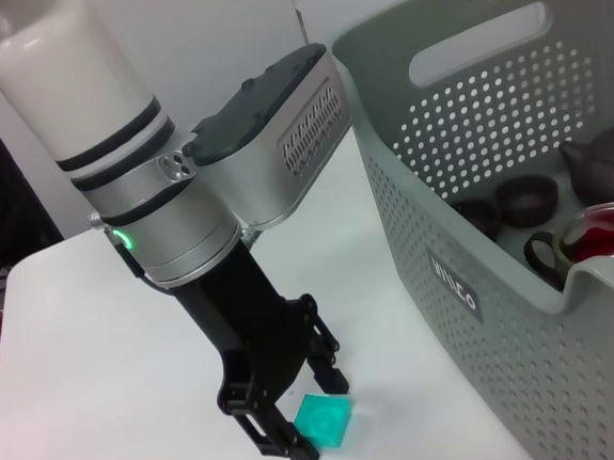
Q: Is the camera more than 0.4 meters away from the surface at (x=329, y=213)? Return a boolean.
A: True
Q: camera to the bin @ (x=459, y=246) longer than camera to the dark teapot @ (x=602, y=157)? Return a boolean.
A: False
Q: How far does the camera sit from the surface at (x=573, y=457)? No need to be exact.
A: About 0.29 meters
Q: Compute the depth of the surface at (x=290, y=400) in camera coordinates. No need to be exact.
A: About 0.44 meters
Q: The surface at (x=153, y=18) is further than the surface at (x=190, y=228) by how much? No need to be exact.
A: About 0.44 meters
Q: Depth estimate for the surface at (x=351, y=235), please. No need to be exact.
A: About 0.57 meters
